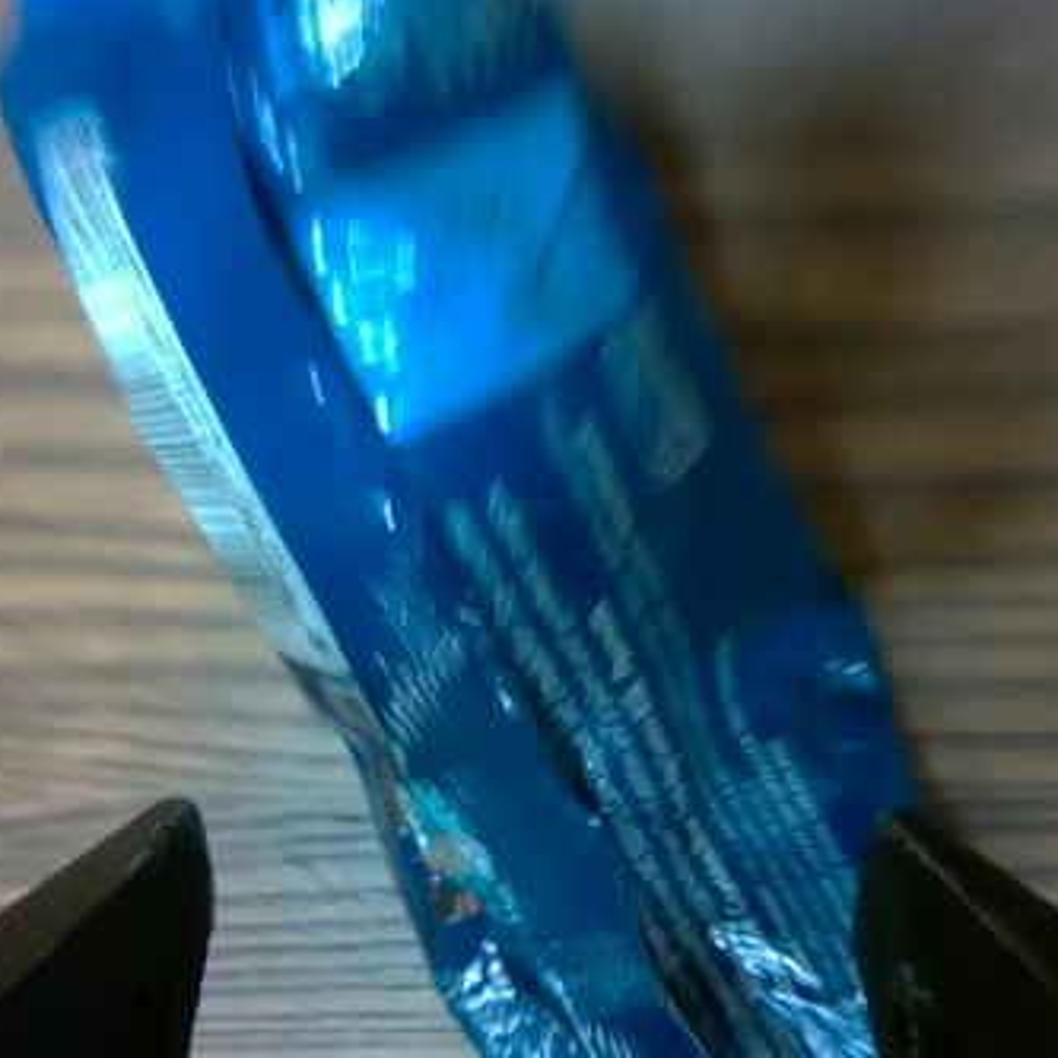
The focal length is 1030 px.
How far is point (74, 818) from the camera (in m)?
0.137
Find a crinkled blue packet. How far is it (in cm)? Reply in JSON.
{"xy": [341, 189], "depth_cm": 8.1}
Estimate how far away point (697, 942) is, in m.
0.106
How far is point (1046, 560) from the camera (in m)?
0.109
